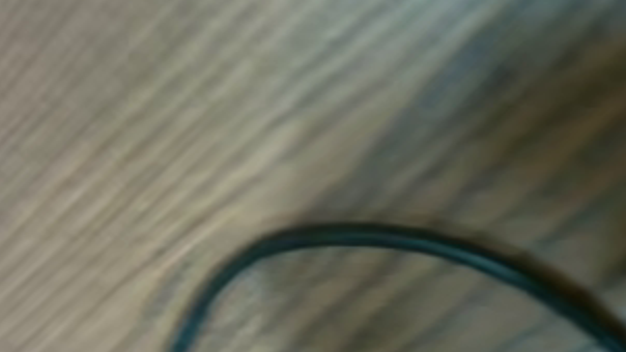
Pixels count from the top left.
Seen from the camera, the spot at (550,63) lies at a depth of 115 millimeters.
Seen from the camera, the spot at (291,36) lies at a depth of 135 millimeters.
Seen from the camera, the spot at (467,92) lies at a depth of 122 millimeters.
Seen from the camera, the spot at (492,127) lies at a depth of 121 millimeters.
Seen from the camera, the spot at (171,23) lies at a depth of 146 millimeters.
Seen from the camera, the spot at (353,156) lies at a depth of 134 millimeters.
